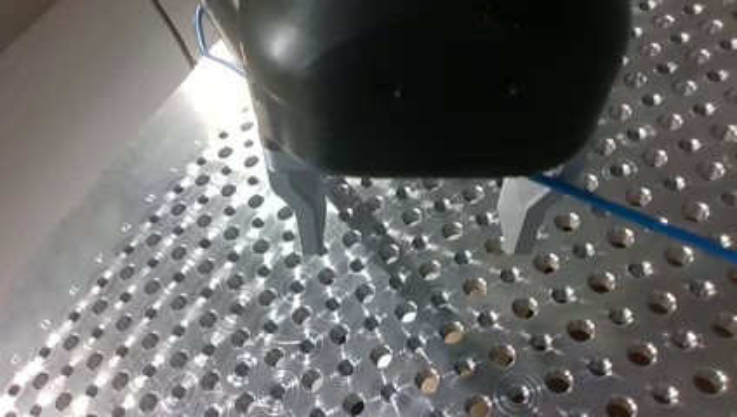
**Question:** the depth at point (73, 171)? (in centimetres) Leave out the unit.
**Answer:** 149.5

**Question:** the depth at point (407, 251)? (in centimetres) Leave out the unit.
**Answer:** 22.2

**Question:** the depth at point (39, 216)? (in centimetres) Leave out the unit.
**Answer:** 143.6

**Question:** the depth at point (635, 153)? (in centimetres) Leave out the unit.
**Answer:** 21.5

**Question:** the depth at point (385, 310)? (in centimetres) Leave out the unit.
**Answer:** 21.1

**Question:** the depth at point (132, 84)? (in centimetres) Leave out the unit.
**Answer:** 164.0

